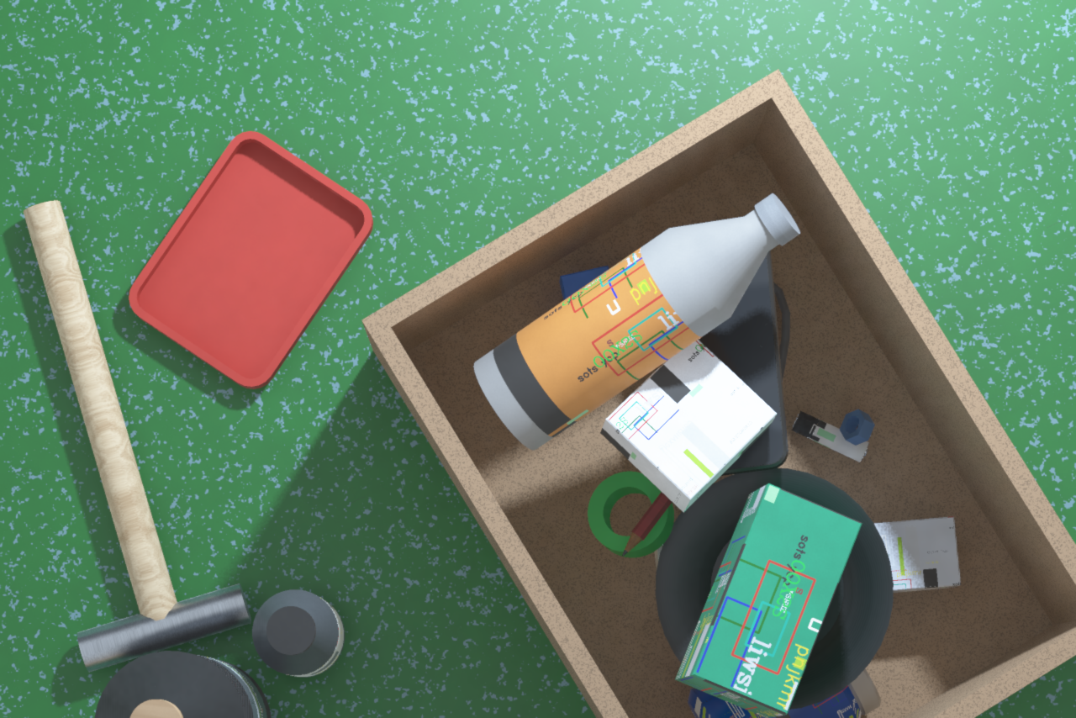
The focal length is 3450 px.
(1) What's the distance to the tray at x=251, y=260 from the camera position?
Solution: Roughly 2.28 metres.
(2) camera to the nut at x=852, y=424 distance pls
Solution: Roughly 2.25 metres.
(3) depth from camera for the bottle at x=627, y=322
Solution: Roughly 2.10 metres.
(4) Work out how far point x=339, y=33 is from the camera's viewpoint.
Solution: Roughly 2.30 metres.
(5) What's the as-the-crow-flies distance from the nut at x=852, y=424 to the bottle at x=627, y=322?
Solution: Roughly 0.23 metres.
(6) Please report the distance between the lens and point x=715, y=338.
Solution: Roughly 2.18 metres.
